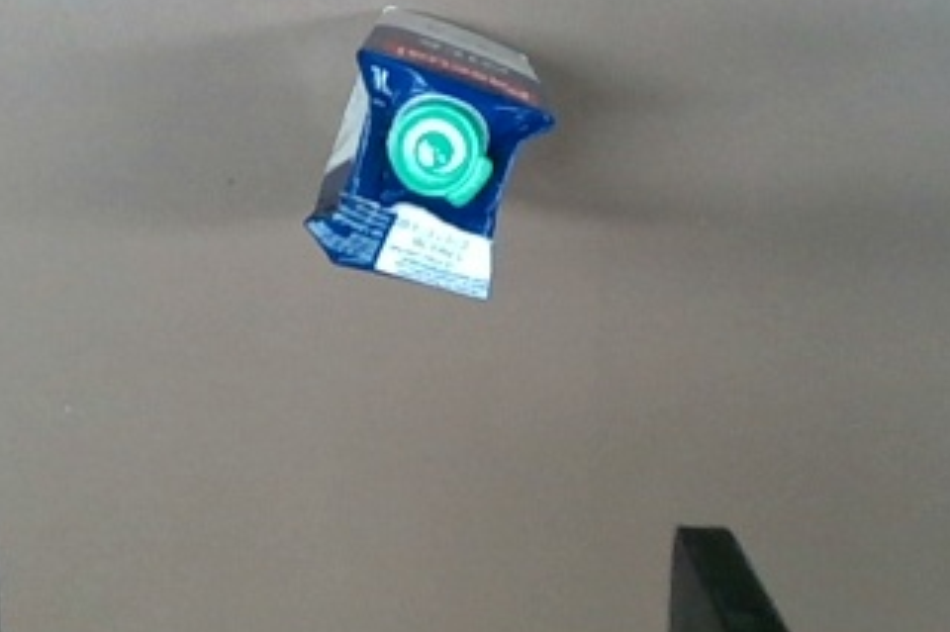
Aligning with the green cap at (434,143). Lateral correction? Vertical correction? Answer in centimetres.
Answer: 1.9 cm to the right and 4.7 cm up
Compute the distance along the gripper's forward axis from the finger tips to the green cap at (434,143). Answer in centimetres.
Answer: 21.7 cm
